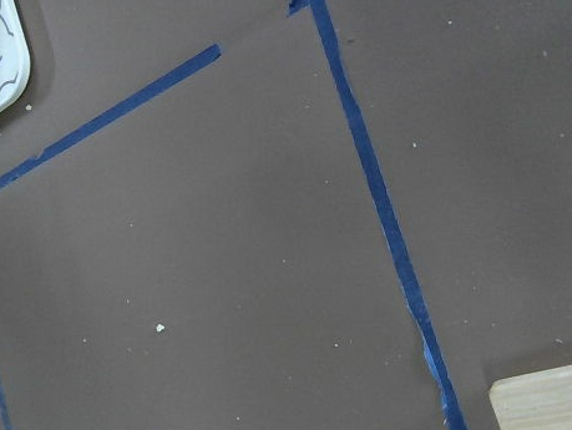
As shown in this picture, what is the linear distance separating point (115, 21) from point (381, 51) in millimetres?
207

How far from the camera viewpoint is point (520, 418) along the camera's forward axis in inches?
11.32

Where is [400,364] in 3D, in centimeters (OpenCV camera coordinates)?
(6.6, 8.6, 33.1)

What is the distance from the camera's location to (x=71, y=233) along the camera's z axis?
0.454 metres

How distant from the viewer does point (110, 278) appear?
0.436 metres

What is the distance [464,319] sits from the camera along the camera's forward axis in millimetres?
313

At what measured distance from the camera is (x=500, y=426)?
0.306m

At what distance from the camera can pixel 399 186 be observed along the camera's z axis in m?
0.327

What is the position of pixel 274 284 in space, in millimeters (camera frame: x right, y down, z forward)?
(-7, 45, 368)

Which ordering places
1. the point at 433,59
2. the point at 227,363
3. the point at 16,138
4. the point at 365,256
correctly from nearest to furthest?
the point at 433,59, the point at 365,256, the point at 227,363, the point at 16,138

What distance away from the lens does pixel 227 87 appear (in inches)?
14.85

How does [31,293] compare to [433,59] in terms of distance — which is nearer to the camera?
[433,59]

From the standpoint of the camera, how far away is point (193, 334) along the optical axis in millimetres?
401

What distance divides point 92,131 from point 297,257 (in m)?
0.194

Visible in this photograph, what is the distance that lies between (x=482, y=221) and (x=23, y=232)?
0.370 meters

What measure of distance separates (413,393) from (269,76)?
0.208 metres

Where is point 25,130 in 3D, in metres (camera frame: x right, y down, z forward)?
(-0.215, -0.070, 0.473)

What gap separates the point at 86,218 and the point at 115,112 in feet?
0.282

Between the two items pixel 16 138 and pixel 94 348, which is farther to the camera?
pixel 16 138

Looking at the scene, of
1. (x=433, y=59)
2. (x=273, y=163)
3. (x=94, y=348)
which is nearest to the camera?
(x=433, y=59)

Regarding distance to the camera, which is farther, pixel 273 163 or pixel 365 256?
pixel 273 163

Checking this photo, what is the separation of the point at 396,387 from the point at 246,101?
0.198 m

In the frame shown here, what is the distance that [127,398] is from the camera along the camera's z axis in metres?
0.434
